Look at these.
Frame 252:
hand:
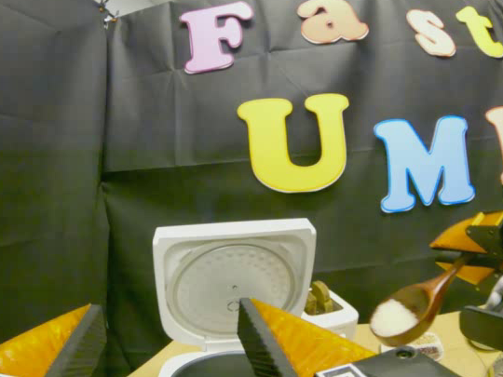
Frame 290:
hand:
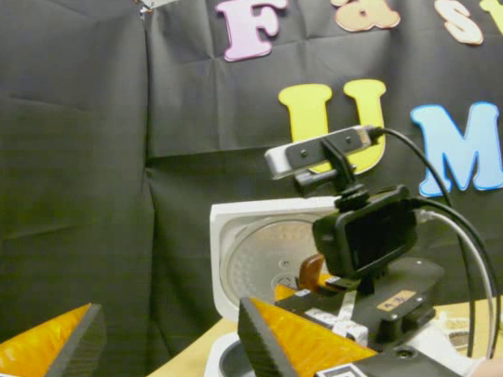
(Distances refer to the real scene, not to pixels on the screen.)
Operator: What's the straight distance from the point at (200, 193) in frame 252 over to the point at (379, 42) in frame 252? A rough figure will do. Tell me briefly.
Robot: It's about 912 mm.
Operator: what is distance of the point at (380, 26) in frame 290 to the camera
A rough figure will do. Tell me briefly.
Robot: Depth: 899 mm.
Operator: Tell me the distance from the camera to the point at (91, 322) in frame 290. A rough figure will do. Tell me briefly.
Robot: Estimated at 113 mm.
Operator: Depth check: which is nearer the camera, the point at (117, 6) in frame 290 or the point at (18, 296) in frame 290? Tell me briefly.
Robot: Closer: the point at (18, 296) in frame 290
